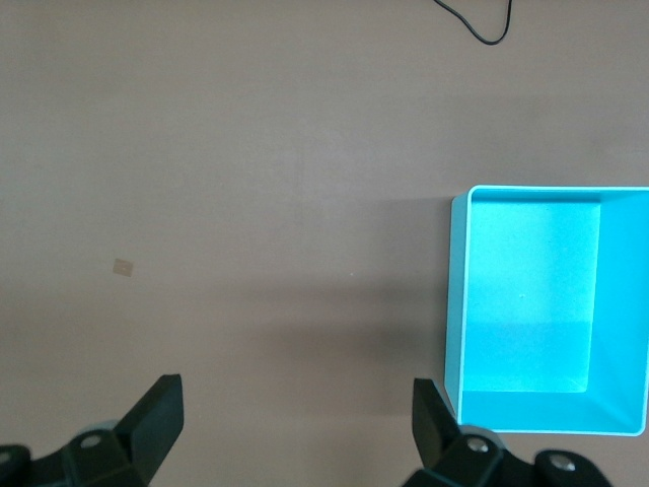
point (599, 427) vs point (243, 457) farther:
point (243, 457)
camera range to point (382, 218) (cm):
58.7
point (145, 261) range from camera (cm):
60.2
